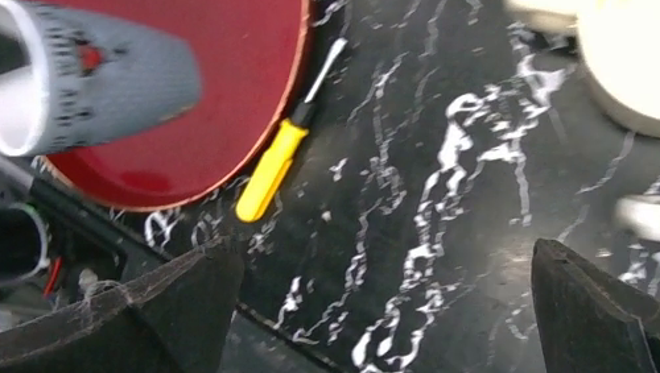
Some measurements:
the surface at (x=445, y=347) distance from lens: 14.7 in
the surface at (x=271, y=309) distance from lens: 17.3 in
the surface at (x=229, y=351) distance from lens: 18.4 in
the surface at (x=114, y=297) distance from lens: 4.3 in
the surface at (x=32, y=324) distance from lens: 3.7 in
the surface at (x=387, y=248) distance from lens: 15.4 in
